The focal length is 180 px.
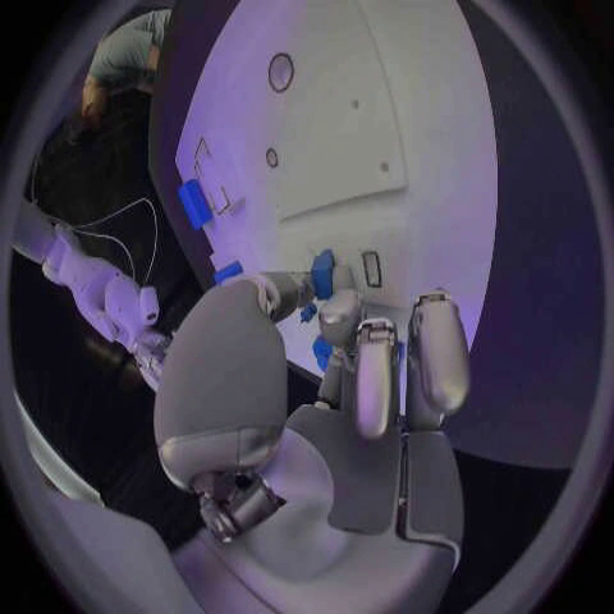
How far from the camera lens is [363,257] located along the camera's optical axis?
0.384 feet

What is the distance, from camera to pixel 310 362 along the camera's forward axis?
30.9 centimetres

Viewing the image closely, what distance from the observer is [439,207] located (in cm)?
7.5

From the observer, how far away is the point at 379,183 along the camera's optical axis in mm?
84

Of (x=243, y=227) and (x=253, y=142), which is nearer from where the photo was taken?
(x=253, y=142)

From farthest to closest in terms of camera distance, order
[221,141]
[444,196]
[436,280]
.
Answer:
1. [221,141]
2. [436,280]
3. [444,196]

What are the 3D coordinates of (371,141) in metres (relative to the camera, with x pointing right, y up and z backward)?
(0.033, 0.070, -0.073)

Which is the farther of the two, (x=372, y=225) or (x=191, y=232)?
(x=191, y=232)

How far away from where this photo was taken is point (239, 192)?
6.32 inches

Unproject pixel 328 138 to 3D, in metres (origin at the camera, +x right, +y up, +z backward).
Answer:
(0.011, 0.080, -0.084)

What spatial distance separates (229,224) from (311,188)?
15.3 cm

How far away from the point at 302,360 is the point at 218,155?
290 mm

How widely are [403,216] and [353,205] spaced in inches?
1.33

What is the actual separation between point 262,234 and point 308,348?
16.1 centimetres

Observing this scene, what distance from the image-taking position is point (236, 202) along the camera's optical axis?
16.2 centimetres

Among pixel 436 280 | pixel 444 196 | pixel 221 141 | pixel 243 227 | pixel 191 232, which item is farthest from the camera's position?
pixel 191 232

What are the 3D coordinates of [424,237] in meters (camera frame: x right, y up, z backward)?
(0.070, 0.034, -0.089)

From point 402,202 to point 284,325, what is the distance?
9.23 inches

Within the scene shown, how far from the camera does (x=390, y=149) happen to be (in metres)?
0.07

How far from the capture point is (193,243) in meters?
0.38

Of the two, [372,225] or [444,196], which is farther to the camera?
[372,225]

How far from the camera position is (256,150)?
11.8cm

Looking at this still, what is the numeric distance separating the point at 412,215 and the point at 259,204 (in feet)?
0.45
